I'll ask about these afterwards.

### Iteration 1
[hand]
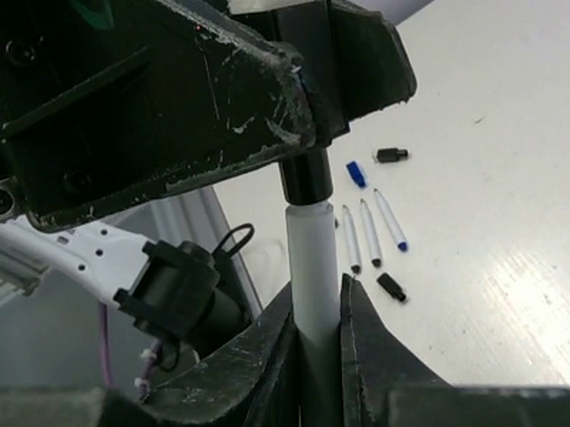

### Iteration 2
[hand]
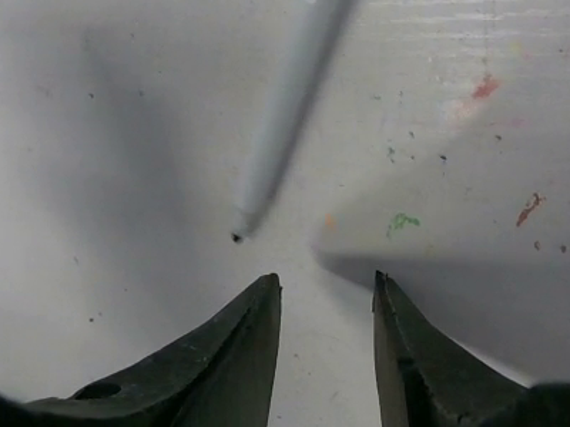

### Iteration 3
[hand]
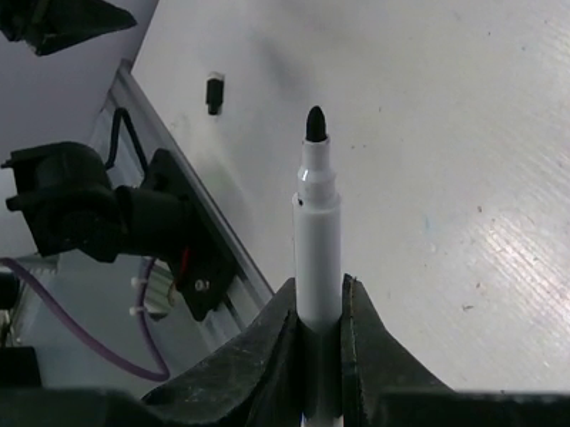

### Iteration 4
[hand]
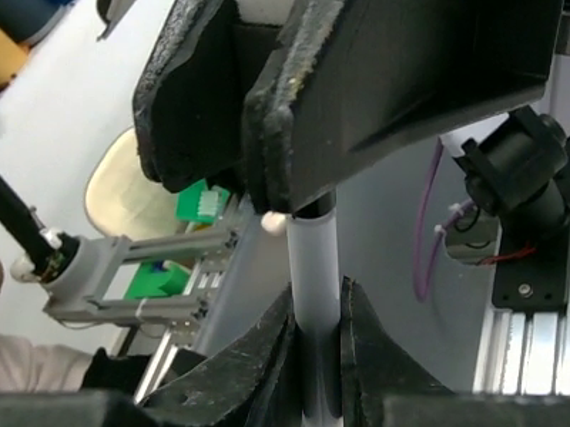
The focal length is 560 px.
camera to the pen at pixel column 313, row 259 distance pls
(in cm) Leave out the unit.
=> 10.0
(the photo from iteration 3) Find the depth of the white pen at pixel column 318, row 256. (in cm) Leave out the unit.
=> 11.1
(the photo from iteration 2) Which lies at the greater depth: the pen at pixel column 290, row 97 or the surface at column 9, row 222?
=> surface at column 9, row 222
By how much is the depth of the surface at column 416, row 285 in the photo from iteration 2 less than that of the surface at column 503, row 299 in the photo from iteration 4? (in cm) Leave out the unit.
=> 37.5
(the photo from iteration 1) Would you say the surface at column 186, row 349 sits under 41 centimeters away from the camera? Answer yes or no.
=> no
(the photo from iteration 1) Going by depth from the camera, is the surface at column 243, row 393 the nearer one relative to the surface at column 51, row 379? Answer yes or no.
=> yes
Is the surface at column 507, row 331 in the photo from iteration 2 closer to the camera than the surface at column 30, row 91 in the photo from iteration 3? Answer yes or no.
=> yes
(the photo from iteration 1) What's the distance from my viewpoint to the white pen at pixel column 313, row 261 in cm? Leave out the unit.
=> 10.5
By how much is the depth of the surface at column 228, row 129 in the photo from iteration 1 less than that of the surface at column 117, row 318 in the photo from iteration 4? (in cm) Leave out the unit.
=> 85.1
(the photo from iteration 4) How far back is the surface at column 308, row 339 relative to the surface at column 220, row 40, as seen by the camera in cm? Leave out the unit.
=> 3.1
